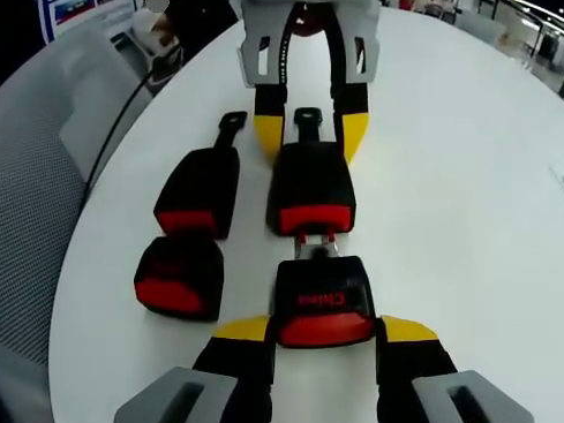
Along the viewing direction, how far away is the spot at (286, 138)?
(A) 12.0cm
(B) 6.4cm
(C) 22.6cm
C
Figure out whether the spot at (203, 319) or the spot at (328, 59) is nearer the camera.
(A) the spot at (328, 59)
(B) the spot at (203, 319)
B
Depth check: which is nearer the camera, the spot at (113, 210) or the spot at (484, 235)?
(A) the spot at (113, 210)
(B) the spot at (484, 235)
B
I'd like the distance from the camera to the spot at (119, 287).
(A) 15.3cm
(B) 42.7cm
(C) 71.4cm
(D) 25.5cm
A
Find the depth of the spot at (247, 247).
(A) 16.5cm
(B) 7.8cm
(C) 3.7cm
A
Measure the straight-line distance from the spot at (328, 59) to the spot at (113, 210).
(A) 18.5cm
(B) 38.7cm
B
